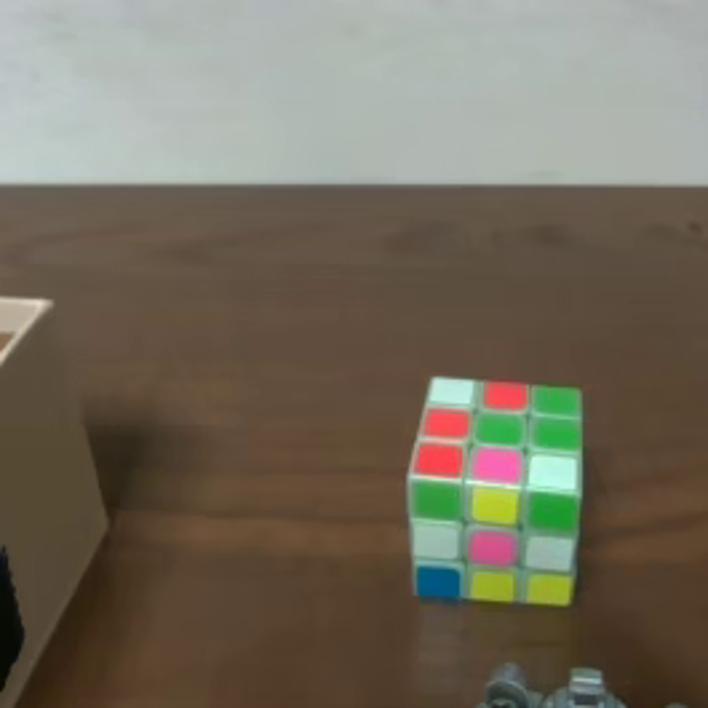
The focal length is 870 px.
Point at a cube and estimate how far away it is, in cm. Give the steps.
Location: (500, 444)
Endpoints: (489, 599), (501, 383)
Apparent size = sqrt((501 - 489)^2 + (599 - 383)^2) = 216 px
Physical size: about 7.4 cm
Distance from the camera = focal length * physical size / apparent size = 870 * 7.4 / 216 = 29.8 cm
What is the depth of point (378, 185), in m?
0.607
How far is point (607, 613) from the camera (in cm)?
29.5
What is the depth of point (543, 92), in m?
0.582
